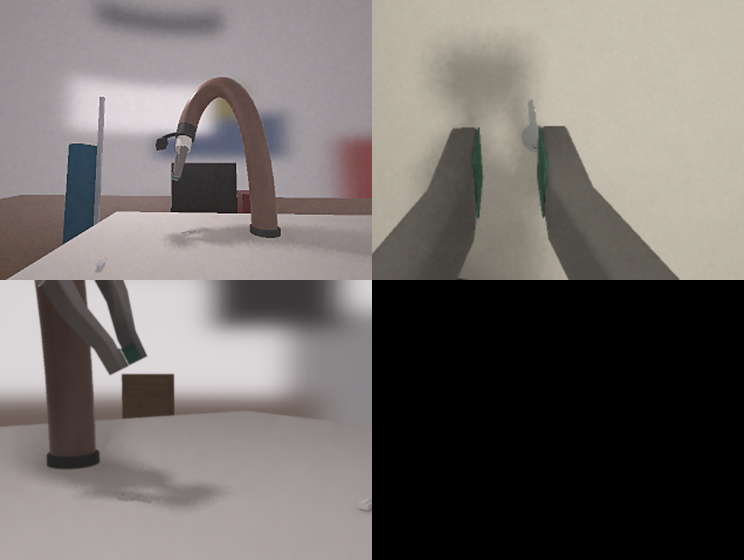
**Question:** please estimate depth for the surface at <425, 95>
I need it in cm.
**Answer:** approximately 30.4 centimeters

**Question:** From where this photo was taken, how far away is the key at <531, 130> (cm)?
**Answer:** approximately 28.7 centimeters

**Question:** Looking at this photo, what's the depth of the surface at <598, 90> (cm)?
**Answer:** approximately 26.8 centimeters

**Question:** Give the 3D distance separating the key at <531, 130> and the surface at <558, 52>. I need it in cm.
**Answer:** approximately 7.5 centimeters

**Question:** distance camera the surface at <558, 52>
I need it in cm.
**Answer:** approximately 26.5 centimeters

